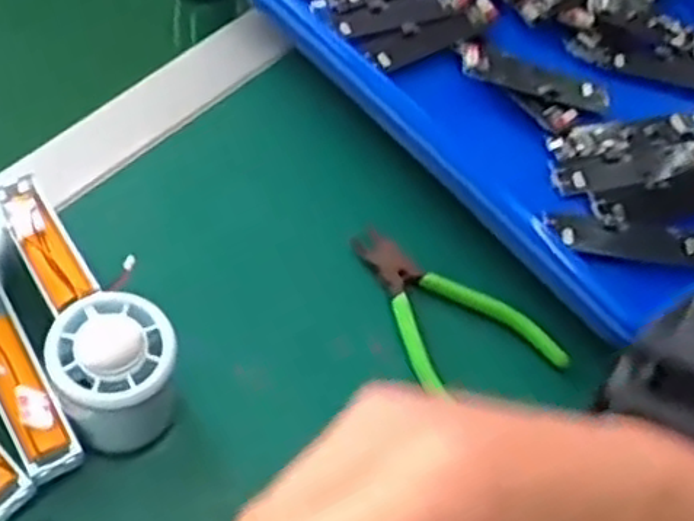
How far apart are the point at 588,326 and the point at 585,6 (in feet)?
0.69

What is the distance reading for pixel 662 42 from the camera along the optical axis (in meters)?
0.59

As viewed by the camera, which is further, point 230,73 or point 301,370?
point 230,73

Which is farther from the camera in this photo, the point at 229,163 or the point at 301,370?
the point at 229,163

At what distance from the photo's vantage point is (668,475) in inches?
9.81

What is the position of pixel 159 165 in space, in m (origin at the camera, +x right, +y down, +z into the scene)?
(-0.107, -0.053, 0.490)

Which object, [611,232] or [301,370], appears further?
[611,232]

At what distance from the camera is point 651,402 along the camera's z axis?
302mm

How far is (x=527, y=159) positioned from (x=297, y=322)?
16.4 centimetres

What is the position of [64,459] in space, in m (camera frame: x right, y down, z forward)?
(-0.130, 0.091, 0.390)

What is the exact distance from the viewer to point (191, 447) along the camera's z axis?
42.7 cm

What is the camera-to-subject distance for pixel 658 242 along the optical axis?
1.709ft

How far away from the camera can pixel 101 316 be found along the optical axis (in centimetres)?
39.1

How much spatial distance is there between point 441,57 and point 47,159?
0.24 meters

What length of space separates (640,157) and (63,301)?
33.3 cm

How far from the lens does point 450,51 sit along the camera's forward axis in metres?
0.56

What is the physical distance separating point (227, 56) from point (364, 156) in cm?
10.2

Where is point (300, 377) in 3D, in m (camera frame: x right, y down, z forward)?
(-0.026, 0.060, 0.457)

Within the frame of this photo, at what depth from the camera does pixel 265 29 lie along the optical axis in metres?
0.54

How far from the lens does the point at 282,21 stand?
1.743ft

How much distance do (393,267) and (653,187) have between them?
0.507 ft
